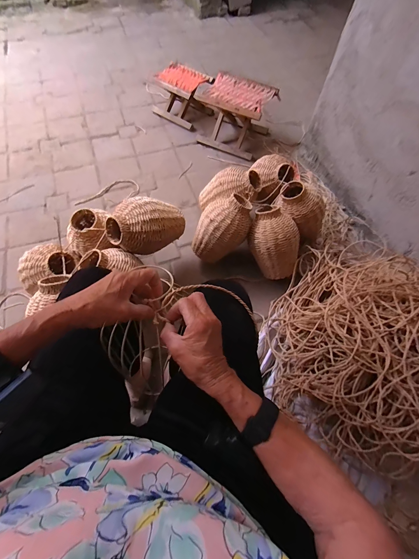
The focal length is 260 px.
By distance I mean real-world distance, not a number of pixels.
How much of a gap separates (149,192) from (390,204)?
3.390 feet

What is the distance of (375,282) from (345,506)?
71.1cm

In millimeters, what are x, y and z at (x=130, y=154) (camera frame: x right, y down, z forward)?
(-417, -655, 1356)

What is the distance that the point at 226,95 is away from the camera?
4.026 ft

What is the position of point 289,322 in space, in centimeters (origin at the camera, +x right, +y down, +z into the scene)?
(26.8, 14.6, 86.5)

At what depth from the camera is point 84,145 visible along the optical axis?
1.365 metres

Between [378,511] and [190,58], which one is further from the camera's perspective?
[190,58]

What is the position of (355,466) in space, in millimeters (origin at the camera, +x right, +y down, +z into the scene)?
(450, 576, 794)

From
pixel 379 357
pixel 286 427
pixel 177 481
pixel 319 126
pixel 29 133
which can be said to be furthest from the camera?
pixel 29 133

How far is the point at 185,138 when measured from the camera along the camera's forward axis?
4.743ft

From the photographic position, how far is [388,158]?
0.946m

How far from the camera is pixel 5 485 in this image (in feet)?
0.903

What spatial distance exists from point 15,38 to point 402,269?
9.616ft

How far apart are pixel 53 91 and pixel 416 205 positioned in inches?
80.23

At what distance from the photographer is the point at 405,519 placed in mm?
706

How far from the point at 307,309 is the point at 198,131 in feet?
3.835

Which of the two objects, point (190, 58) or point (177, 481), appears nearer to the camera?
point (177, 481)

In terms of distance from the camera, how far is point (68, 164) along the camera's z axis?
1.288 m

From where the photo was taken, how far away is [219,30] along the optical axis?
2077mm

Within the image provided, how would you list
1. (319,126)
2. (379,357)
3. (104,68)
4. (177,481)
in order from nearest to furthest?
(177,481) → (379,357) → (319,126) → (104,68)

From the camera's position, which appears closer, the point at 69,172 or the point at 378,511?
the point at 378,511

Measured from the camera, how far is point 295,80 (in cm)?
182.9

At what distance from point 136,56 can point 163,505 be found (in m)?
2.419
